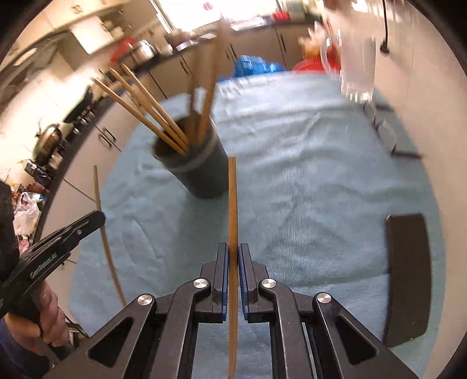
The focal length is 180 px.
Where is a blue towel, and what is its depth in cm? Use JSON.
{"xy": [320, 184], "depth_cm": 21.0}
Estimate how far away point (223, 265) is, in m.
0.095
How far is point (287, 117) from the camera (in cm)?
28.6
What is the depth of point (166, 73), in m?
1.157
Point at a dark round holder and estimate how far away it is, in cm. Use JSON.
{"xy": [201, 170], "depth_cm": 20.0}
